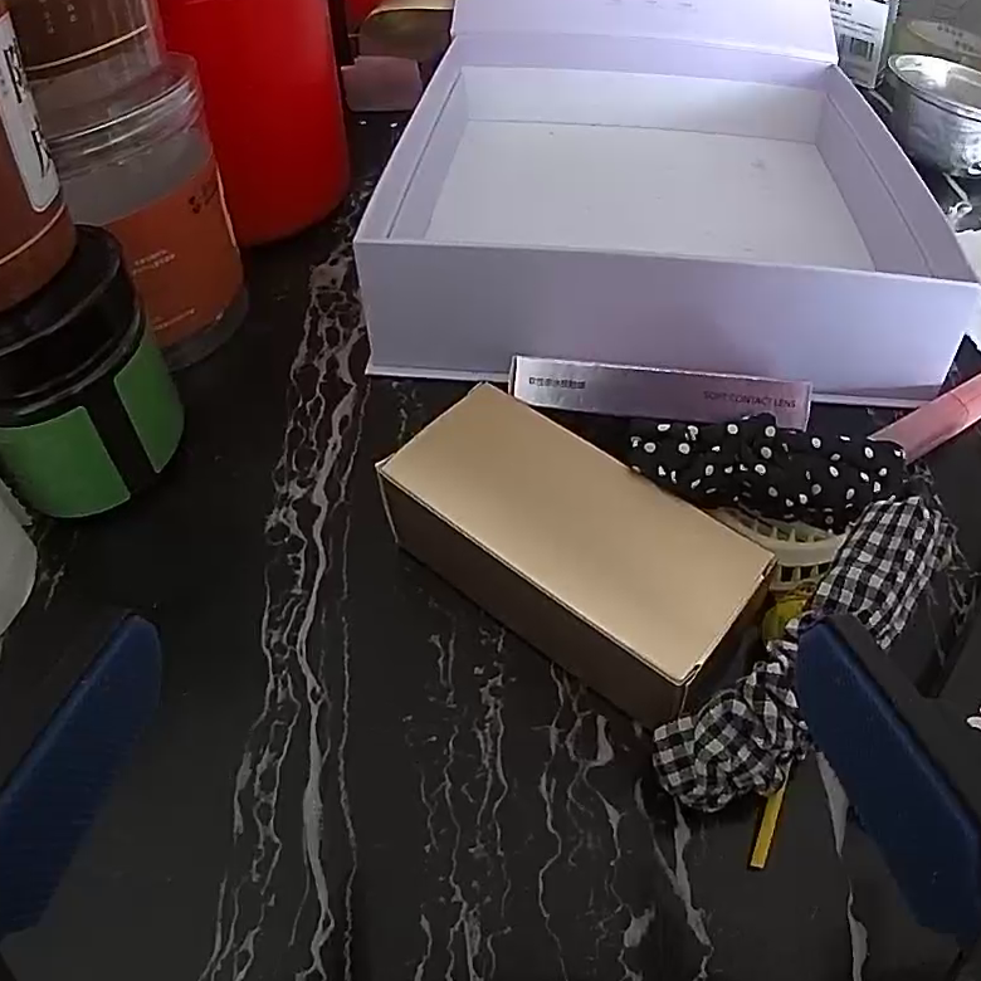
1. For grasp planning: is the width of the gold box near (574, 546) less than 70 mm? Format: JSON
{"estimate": true}
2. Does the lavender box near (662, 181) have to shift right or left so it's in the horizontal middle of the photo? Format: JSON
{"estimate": "left"}
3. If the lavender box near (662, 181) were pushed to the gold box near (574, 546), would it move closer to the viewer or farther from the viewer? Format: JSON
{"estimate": "closer"}
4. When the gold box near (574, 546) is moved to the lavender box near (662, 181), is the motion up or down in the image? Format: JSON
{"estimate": "up"}
